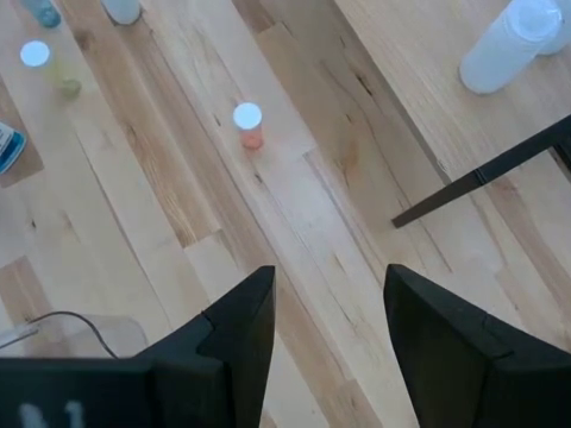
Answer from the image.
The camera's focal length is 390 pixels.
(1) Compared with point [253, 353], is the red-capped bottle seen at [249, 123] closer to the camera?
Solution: No
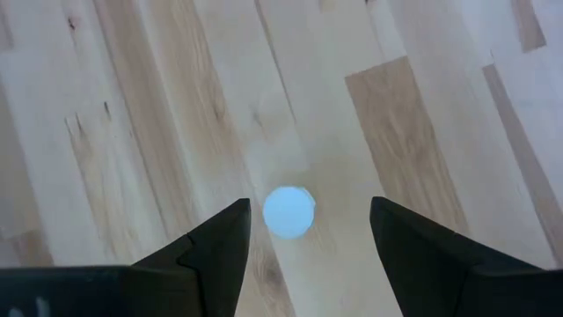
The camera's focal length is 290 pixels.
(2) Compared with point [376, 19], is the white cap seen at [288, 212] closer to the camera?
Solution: Yes
